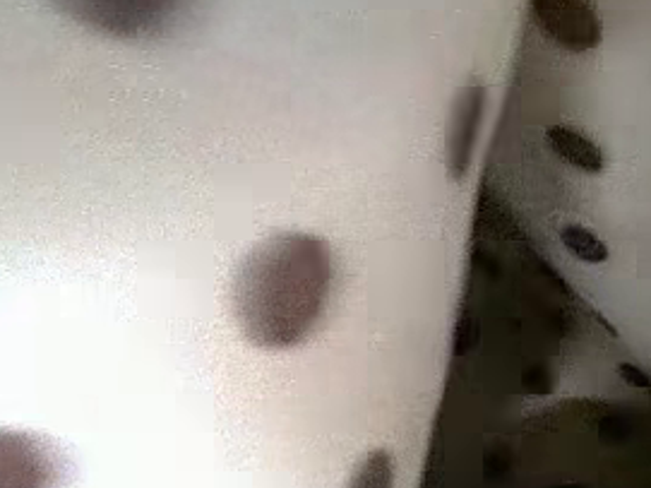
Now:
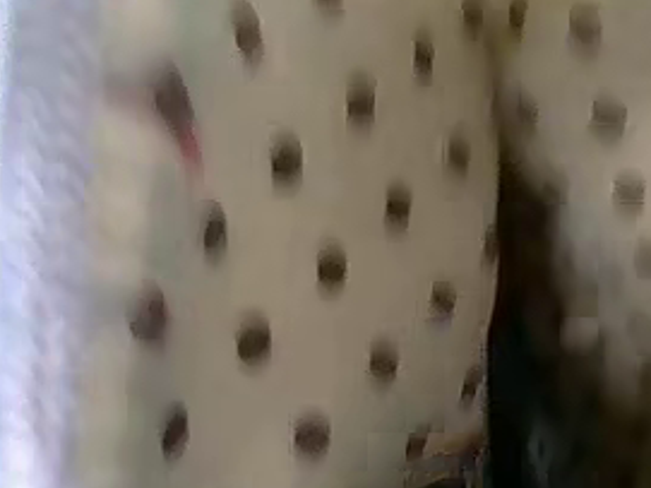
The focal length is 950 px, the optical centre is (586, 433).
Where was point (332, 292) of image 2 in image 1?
moved
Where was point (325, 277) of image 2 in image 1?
moved
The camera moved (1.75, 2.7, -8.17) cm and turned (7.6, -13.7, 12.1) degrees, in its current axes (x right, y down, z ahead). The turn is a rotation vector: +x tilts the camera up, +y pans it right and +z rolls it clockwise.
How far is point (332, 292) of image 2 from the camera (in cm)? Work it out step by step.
Match in image 1: it moved, so can't triangulate
Depth ≈ 8.2 cm
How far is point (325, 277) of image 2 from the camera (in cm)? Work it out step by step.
Match in image 1: it moved, so can't triangulate
Depth ≈ 8.1 cm
